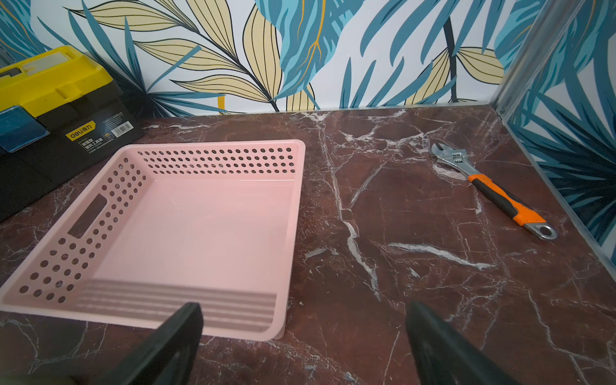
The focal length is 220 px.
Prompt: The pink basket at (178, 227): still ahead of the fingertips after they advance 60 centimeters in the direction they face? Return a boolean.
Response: False

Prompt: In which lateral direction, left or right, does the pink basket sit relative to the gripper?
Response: left

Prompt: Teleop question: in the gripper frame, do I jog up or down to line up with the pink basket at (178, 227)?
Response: Down

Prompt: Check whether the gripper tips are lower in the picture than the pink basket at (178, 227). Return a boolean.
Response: True

